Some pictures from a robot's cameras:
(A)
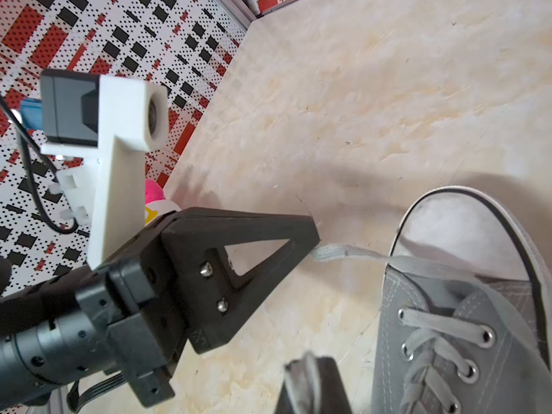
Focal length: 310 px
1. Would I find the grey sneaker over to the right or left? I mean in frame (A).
Right
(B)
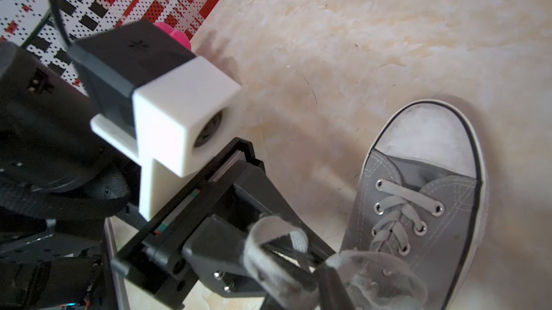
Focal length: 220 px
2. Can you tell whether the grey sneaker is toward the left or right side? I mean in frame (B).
Right
